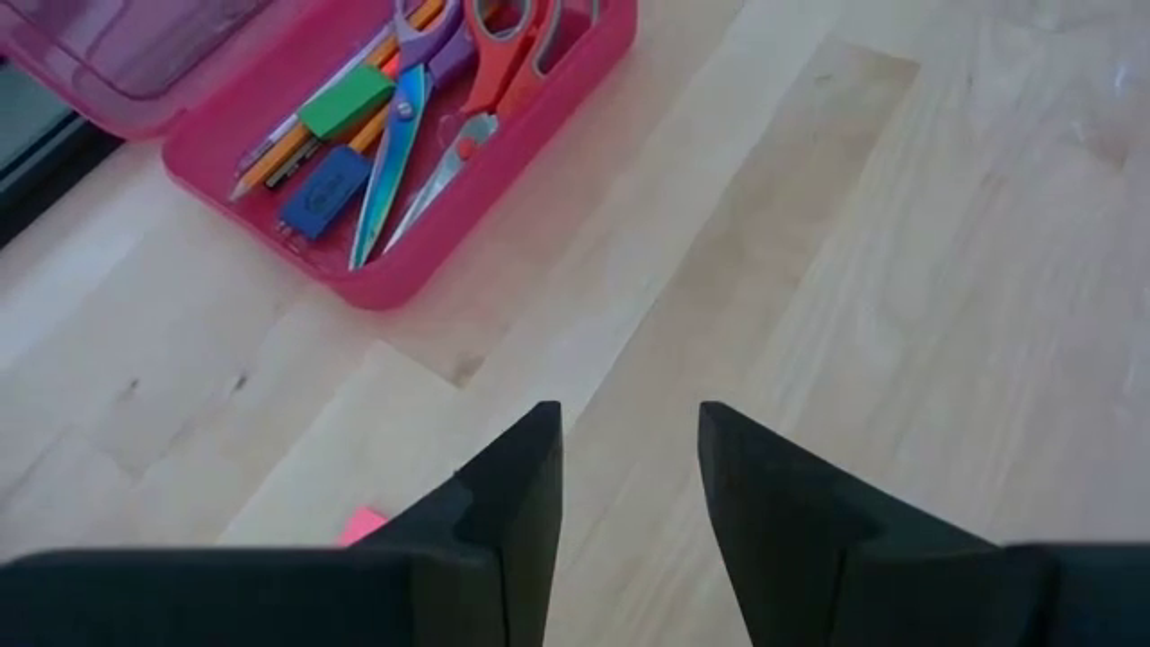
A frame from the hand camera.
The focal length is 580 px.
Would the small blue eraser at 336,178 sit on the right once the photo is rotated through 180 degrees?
yes
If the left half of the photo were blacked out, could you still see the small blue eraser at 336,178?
no
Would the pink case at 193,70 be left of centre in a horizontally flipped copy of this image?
no
